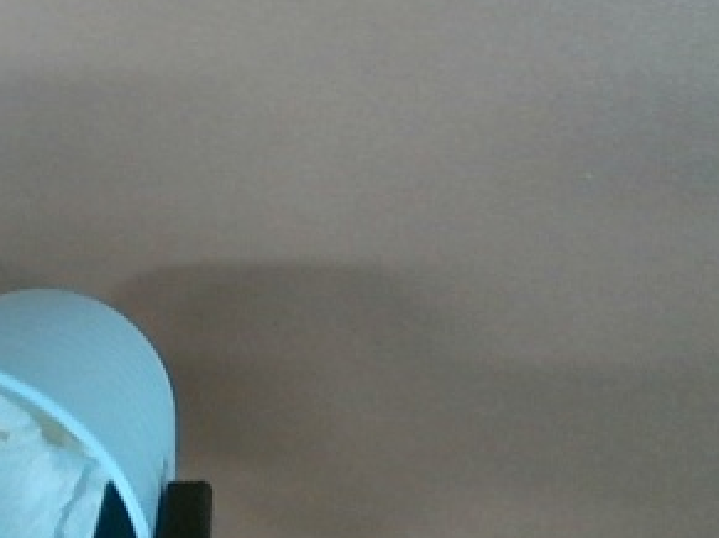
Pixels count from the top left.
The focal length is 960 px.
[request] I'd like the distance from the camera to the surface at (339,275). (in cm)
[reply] Roughly 25.3 cm
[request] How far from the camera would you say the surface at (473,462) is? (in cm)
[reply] Roughly 26.9 cm
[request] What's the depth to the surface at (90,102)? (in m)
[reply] Roughly 0.239 m
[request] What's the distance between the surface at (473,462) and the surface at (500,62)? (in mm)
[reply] Roughly 107 mm
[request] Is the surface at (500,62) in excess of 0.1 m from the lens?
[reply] Yes
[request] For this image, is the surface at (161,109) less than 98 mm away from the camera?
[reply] No
